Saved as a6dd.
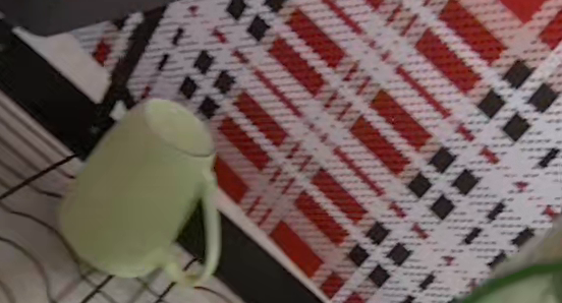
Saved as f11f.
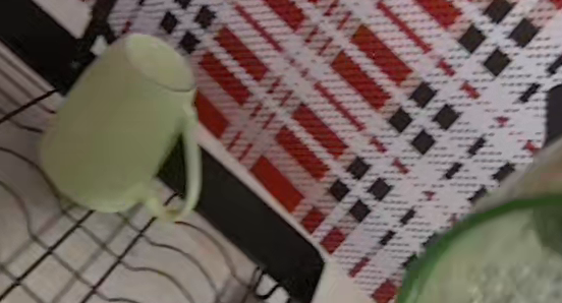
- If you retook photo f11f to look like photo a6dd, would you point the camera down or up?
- up
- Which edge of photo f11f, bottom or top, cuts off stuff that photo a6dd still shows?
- top
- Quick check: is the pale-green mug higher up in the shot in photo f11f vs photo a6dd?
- yes
